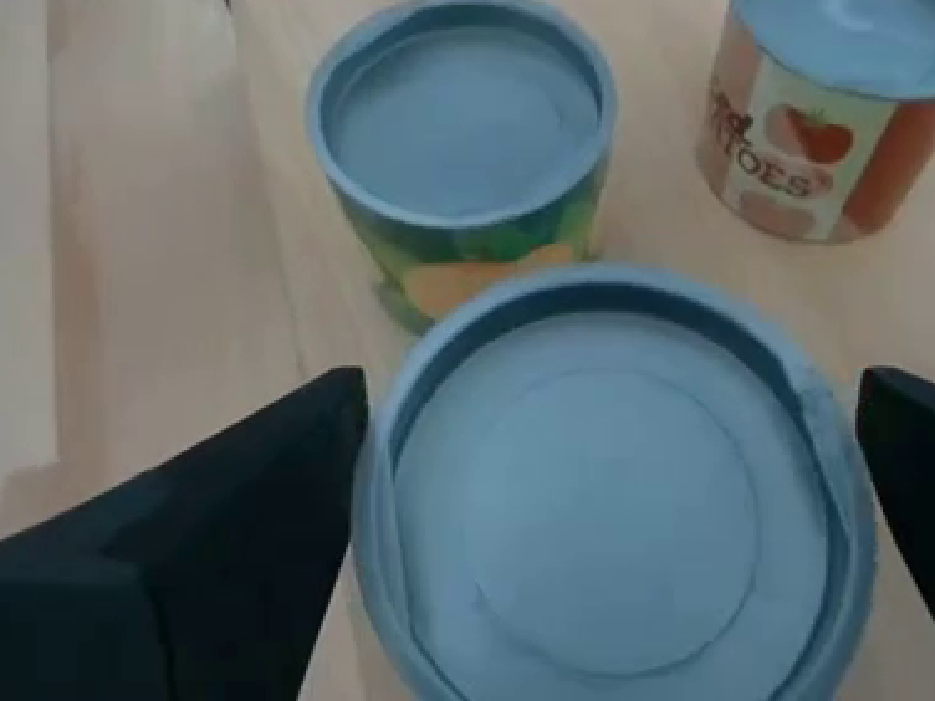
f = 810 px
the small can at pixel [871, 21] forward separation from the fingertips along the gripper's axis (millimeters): 103
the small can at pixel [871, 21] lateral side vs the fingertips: right
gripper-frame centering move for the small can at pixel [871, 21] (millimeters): 65 to the right, 42 up
